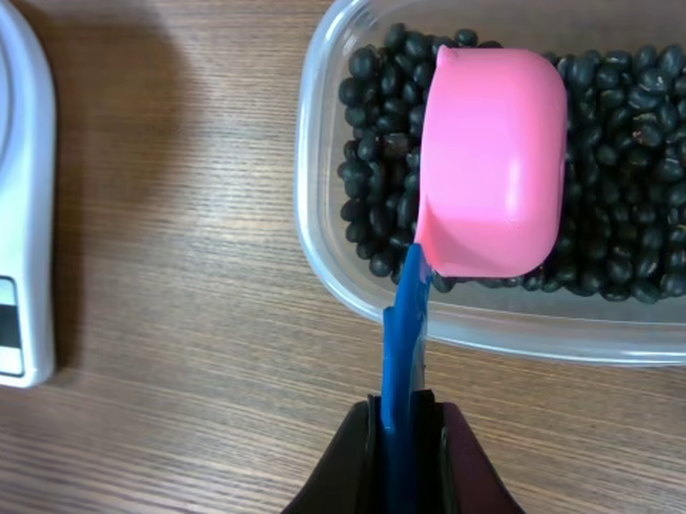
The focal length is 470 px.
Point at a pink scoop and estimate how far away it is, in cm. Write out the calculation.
Position in the image: (493, 129)
Edges: (486, 275), (499, 49)
Size in the image = √((499 − 486)² + (275 − 49)²) = 226 px
Physical size ≈ 6.4 cm
Depth = focal length × physical size / size in the image = 470 × 6.4 / 226 = 13.3 cm
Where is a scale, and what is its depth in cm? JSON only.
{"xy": [5, 87], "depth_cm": 22.5}
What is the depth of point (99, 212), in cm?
25.1
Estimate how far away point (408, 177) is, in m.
0.163
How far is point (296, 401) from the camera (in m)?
0.231
